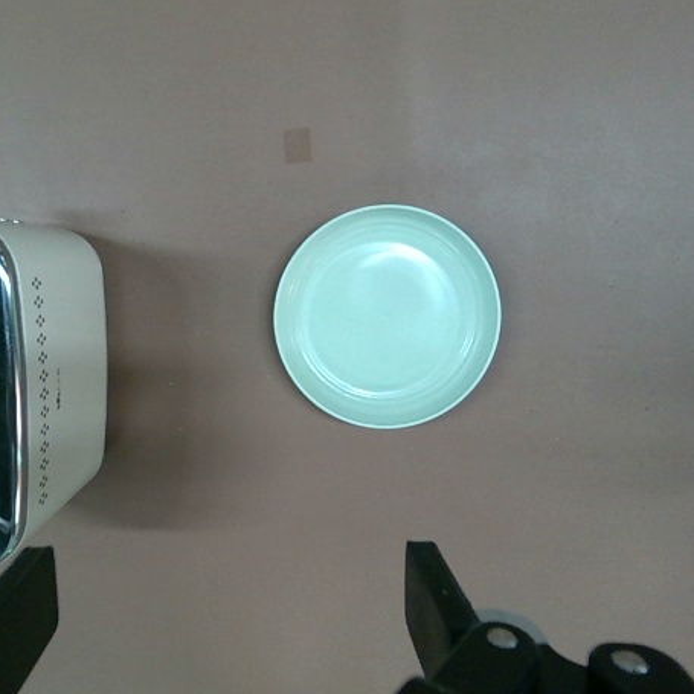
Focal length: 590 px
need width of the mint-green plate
Around 0.198 m, I'd say.

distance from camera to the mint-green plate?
0.535 m or so.

